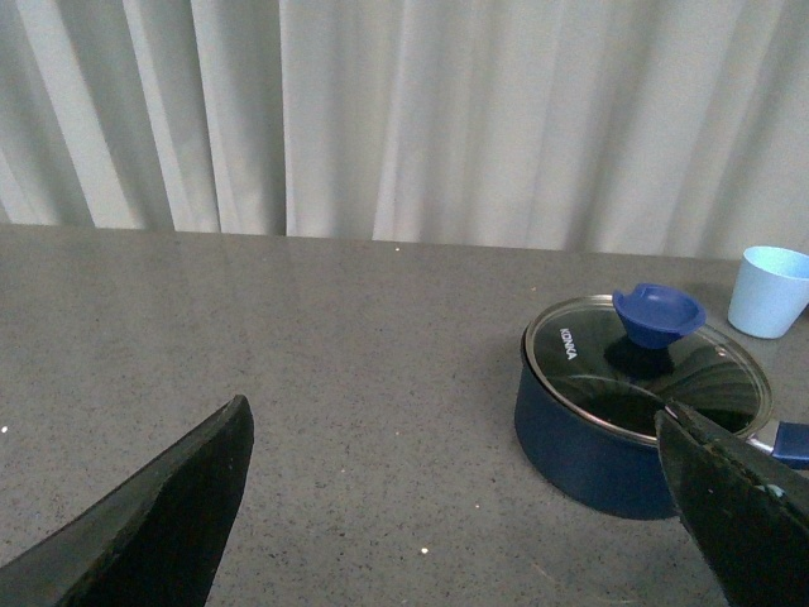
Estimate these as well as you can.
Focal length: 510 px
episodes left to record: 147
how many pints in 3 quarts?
6 pints
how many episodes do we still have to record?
147 episodes
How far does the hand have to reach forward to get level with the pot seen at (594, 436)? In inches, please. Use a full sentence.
Projected onto the approach axis, the distance from the fingertips to the pot seen at (594, 436) comes to 6.4 inches.
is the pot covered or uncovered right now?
It's covered with a glass lid.
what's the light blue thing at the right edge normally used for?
Holding drinks
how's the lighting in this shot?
It's fairly even and soft, with the scene clearly visible.
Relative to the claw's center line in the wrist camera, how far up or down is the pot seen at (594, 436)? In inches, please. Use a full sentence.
The gripper's vertical error to the pot seen at (594, 436), expressed in its own frame, is 6.4 inches down.
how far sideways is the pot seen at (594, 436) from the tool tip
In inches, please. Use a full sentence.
To line the gripper up with the pot seen at (594, 436), it needs to move 4.5 inches right.
